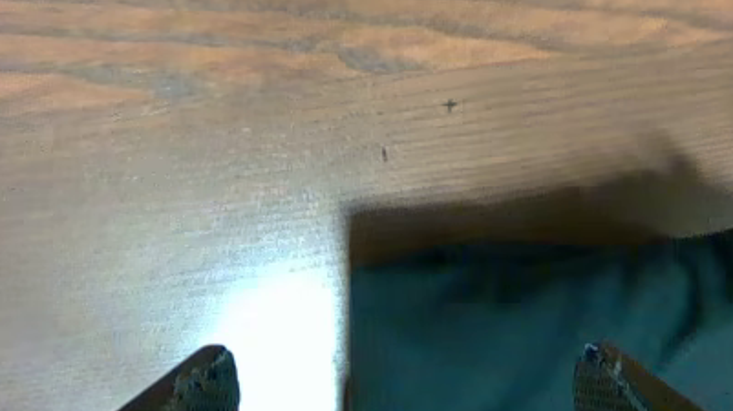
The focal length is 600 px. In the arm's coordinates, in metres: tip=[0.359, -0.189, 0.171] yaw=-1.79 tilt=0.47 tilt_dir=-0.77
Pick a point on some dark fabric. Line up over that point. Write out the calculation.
Dark fabric: at (474, 318)
Spot straight below the gripper: (304, 216)
Gap right in the image ≈ 0.061 m
Gap up in the image ≈ -0.036 m
Image right, in the arm's axes = (cos(yaw), sin(yaw)) = (cos(-1.79), sin(-1.79)) = (-0.217, -0.976)
Image up, in the arm's axes = (-sin(yaw), cos(yaw)) = (0.976, -0.217)
Move = gap right × image right + gap up × image up = 0.061 × (-0.217, -0.976) + (-0.036) × (0.976, -0.217) = (-0.048, -0.052) m
Goal = tip + move = (0.359, -0.189) + (-0.048, -0.052) = (0.311, -0.241) m
Length of the move = √((-0.048)² + (-0.052)²) = 0.071 m
Lined up before the move (within 0.02 m)? 0.071 ≥ 0.02, so no
